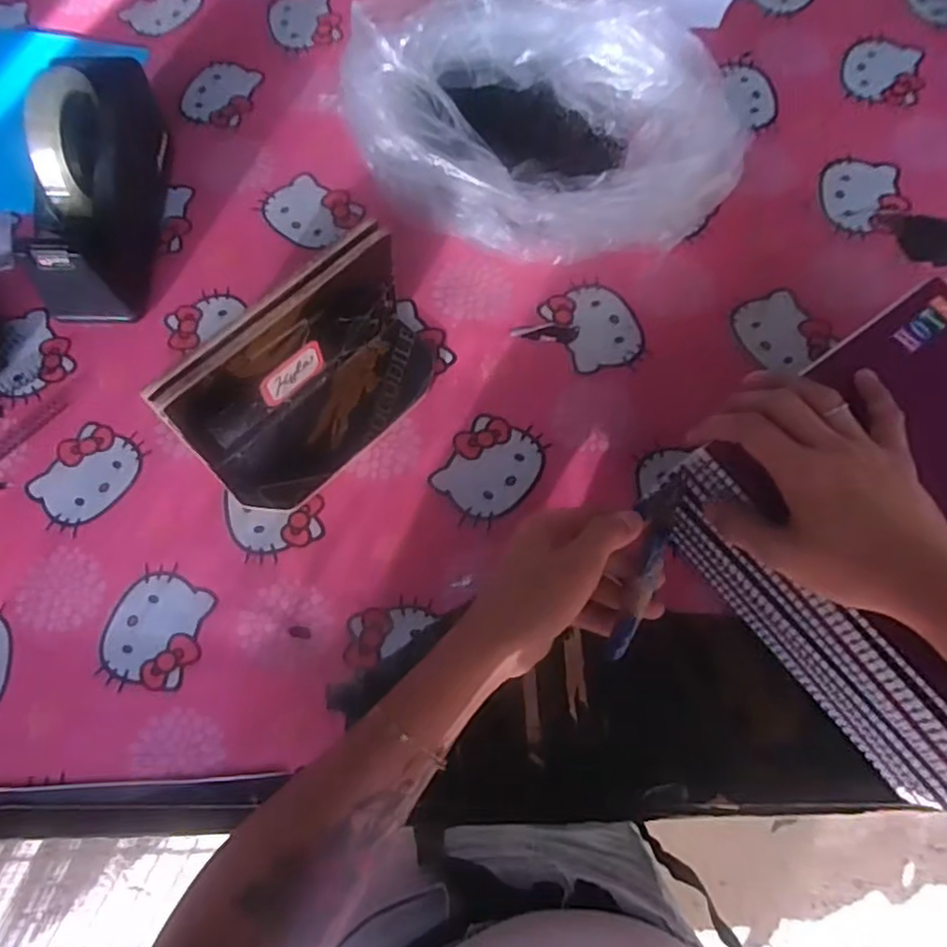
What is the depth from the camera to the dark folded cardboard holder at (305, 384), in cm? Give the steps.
Edges: (158, 416), (388, 233)
Actual span parallel to the image plane ≈ 21.3 cm
Span in pixels = √((388 - 158)² + (416 - 233)²) = 294 px
Focal length ≈ 670 px
Depth = focal length × actual span / span in pixels = 670 × 21.3 / 294 = 48.5 cm
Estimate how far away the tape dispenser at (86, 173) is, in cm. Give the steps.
Edges: (98, 57), (95, 321)
Actual span parallel to the image plane ≈ 21.7 cm
Span in pixels = √((98 - 95)² + (321 - 57)²) = 264 px
Depth = focal length × actual span / span in pixels = 670 × 21.7 / 264 = 55.1 cm
